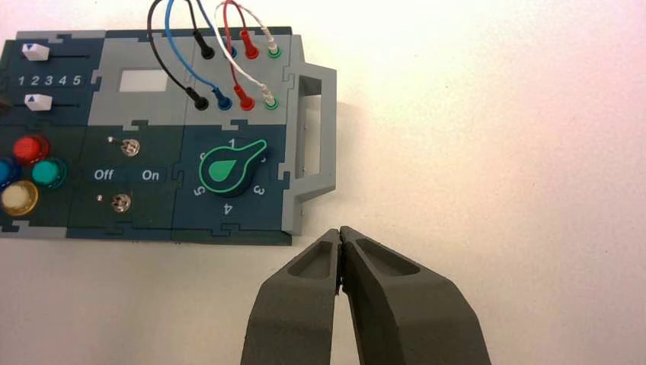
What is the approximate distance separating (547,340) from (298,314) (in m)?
0.349

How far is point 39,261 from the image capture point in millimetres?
347

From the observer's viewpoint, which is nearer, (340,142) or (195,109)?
(195,109)

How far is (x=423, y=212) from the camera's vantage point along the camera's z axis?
34.3 cm

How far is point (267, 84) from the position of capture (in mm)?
316

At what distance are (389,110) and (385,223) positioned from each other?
13.2 cm

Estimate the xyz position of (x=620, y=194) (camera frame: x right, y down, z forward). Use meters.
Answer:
(0.323, 0.011, 0.343)

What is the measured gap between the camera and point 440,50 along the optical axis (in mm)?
392

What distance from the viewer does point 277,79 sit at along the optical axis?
12.43 inches

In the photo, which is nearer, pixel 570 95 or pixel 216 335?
pixel 216 335

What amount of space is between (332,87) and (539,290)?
289mm

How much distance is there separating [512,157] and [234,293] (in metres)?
0.332

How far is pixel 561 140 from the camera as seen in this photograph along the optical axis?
1.178 feet

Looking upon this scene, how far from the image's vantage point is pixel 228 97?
1.013 ft

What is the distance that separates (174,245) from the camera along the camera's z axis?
342 mm

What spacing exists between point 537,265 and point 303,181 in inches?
9.95

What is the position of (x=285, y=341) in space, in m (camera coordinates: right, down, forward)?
(-0.007, 0.034, 0.070)

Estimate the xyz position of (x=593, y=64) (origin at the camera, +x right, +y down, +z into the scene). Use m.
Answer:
(0.326, -0.142, 0.380)

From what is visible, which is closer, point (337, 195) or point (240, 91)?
point (240, 91)

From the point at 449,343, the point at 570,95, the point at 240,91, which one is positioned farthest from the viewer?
the point at 570,95

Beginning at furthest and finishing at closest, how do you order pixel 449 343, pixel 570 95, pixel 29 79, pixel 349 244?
pixel 570 95, pixel 29 79, pixel 349 244, pixel 449 343

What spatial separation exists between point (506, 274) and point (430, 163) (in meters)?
0.136

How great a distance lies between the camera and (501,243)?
1.091ft
